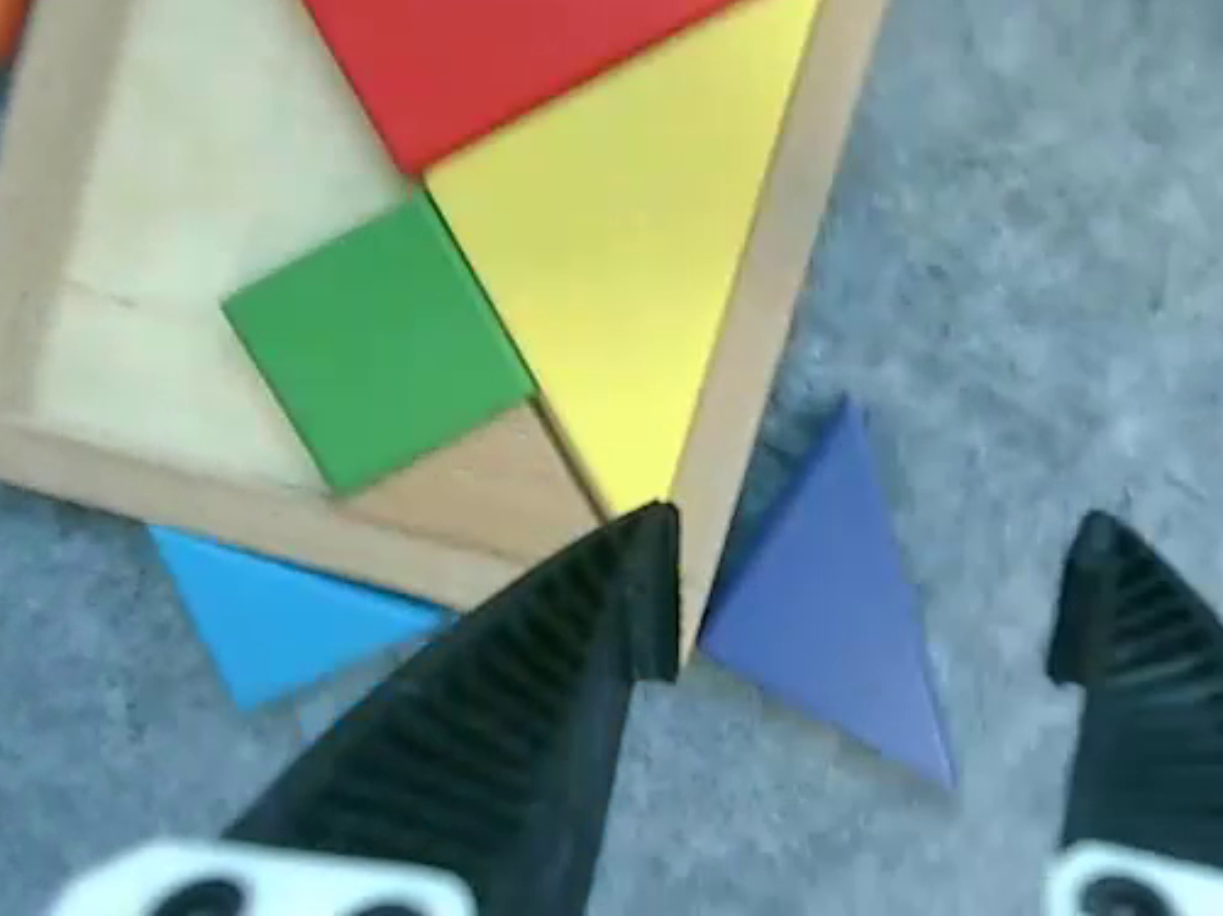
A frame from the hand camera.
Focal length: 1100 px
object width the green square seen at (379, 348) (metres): 0.04
